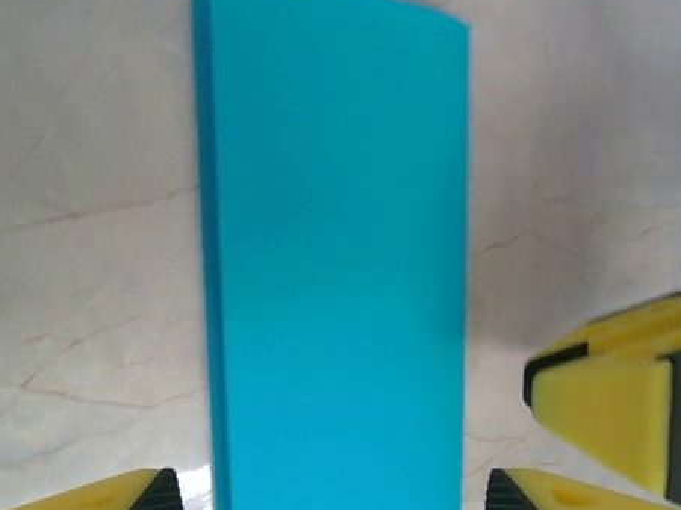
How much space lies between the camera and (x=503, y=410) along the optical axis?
236 mm

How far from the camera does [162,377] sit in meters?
0.148

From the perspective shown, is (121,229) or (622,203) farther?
(622,203)

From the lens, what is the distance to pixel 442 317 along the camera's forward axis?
20.8 cm

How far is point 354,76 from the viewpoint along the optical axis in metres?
0.178

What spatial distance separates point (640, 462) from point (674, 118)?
21.8cm

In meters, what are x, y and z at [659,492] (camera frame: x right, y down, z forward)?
(0.079, 0.059, 0.146)

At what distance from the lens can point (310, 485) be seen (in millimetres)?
178

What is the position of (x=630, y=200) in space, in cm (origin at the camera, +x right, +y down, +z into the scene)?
(13.7, -2.6, 28.3)

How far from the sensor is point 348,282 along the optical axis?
182 mm

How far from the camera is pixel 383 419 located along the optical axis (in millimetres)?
194

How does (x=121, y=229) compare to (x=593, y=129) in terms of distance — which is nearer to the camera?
(x=121, y=229)

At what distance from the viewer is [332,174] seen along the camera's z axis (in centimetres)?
17.6

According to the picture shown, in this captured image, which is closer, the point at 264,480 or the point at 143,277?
the point at 143,277

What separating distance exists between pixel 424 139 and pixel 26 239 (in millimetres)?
124

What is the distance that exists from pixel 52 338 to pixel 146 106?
58mm

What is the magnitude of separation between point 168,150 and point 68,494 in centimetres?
8.9

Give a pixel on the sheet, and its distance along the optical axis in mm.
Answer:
(336, 288), 179 mm
